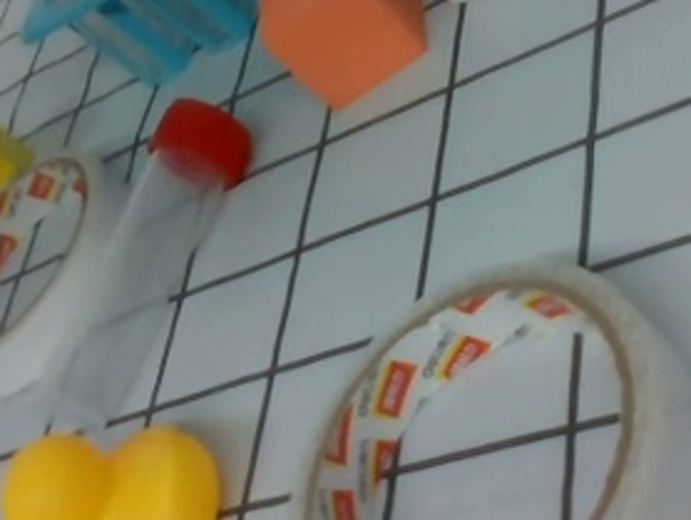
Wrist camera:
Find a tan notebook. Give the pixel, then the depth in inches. I don't see a tan notebook.
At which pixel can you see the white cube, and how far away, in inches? This photo doesn't show any white cube.
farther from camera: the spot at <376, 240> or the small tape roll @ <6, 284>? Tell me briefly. The small tape roll @ <6, 284>, by depth.
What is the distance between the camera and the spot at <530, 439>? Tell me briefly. Roughly 12.8 inches.
